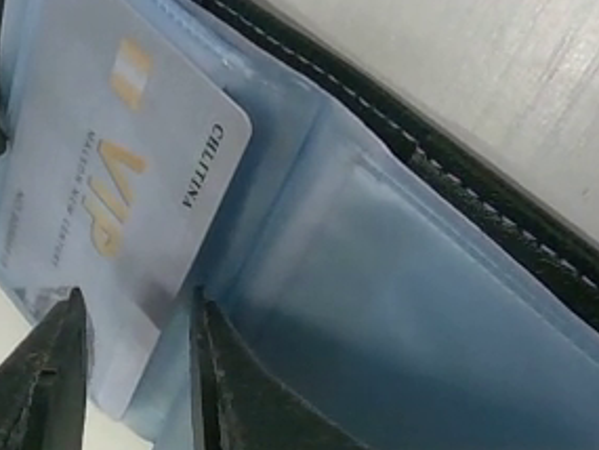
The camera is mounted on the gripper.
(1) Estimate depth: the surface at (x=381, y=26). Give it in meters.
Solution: 0.120 meters
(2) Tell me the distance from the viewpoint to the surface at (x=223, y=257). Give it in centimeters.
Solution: 14.3 centimeters
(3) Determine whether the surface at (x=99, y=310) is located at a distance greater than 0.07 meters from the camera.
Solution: yep
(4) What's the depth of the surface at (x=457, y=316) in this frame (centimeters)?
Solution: 12.1 centimeters
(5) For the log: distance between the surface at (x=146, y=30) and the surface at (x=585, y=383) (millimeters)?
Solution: 84 millimeters
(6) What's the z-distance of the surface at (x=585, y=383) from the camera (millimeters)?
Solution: 112 millimeters
